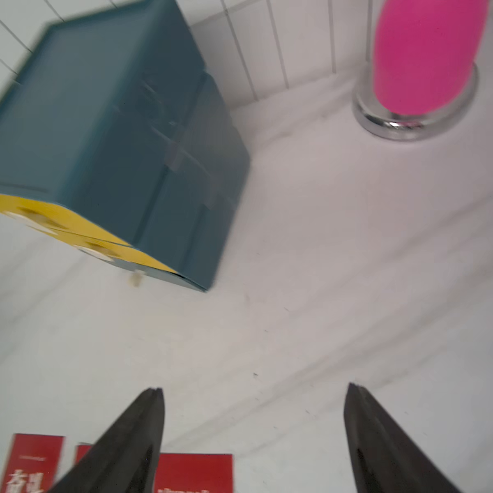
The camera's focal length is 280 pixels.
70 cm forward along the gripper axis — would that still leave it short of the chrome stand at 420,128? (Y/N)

N.

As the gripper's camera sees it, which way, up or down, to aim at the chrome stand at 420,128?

Up.

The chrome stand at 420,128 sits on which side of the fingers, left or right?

Right.

